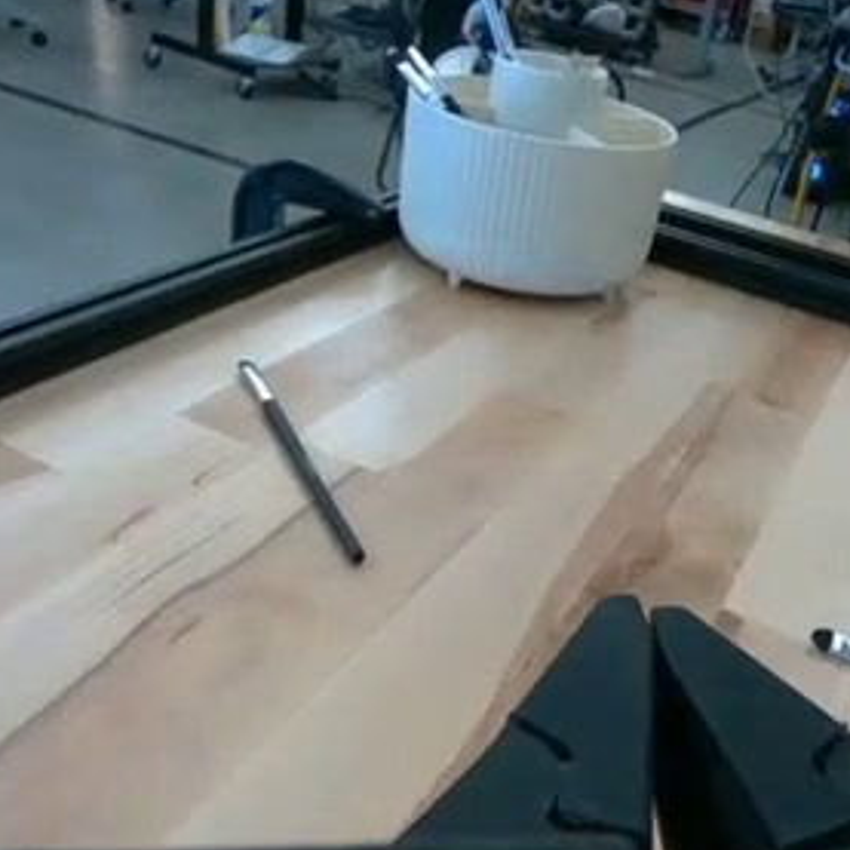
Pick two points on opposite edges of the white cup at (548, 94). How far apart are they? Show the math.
True size ≈ 5.8 cm
Edges: (493, 88), (603, 101)
Size in pixels = sqrt((603 - 493)^2 + (101 - 88)^2) = 111 px
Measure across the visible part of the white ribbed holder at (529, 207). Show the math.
True size ≈ 14.2 cm
Edges: (402, 167), (658, 214)
Size in pixels = sqrt((658 - 402)^2 + (214 - 167)^2) = 260 px
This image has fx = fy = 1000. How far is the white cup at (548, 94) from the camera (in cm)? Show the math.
Depth = focal length * true size / size in pixels = 1000 * 5.8 / 111 = 52.3 cm
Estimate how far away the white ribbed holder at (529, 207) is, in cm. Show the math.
Depth = focal length * true size / size in pixels = 1000 * 14.2 / 260 = 54.6 cm
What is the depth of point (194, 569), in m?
0.309
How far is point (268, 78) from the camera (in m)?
4.191
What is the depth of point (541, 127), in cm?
52.5
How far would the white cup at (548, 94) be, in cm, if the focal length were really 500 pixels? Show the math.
Depth = focal length * true size / size in pixels = 500 * 5.8 / 111 = 26.1 cm
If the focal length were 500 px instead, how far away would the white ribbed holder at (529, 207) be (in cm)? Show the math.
Depth = focal length * true size / size in pixels = 500 * 14.2 / 260 = 27.3 cm
